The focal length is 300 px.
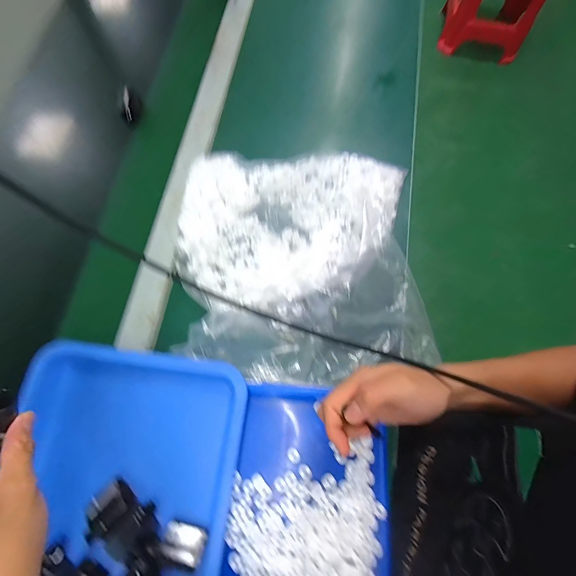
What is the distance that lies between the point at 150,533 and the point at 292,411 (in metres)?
0.197

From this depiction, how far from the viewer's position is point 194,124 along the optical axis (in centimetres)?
53.1

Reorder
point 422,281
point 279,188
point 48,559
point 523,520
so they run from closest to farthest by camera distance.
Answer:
point 523,520
point 48,559
point 279,188
point 422,281

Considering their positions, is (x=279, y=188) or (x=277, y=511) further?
(x=279, y=188)

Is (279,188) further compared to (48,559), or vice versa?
(279,188)

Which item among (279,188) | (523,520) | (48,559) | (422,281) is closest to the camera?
(523,520)

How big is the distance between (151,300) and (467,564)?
441 millimetres

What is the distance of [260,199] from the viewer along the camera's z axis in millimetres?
475

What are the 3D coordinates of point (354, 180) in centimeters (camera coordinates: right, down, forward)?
(10.9, -17.5, 48.4)

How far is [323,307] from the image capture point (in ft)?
1.270

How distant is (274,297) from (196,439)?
0.656 ft

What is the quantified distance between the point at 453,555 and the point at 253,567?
224 millimetres

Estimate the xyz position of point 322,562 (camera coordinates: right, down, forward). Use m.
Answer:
(0.038, 0.300, 0.325)

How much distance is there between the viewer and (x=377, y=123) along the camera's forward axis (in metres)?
1.089

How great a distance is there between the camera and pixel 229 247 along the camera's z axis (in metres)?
0.454

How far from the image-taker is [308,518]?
346mm

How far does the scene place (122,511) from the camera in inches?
12.57

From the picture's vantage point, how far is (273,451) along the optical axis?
0.375 meters

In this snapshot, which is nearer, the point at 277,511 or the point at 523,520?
the point at 523,520

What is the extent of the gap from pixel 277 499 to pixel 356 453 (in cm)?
11.0

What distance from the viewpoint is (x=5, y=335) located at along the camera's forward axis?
1.254 ft

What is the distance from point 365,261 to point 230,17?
2.012 ft

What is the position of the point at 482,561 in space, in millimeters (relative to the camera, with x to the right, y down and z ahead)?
(139, 197, 214)
